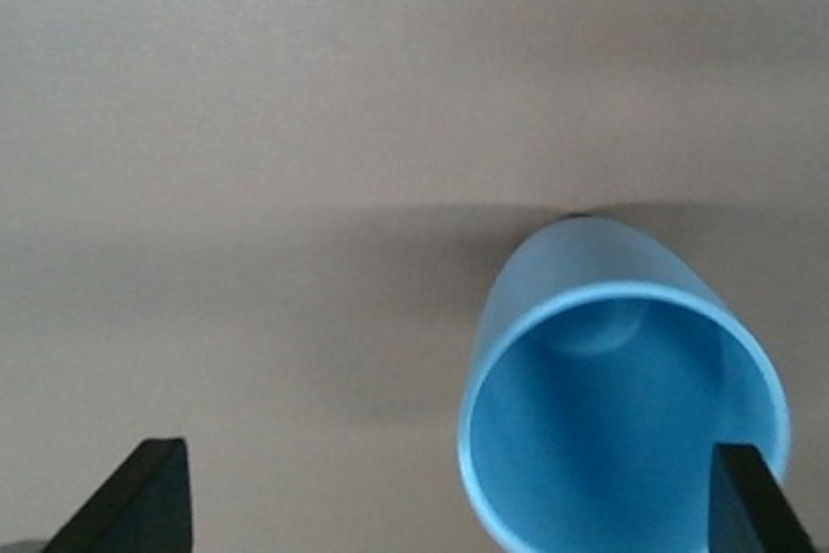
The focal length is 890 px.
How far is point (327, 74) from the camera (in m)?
0.284
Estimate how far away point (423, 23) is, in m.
0.281
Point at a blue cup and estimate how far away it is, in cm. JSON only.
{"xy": [613, 369], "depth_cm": 29.0}
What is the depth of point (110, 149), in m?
0.287
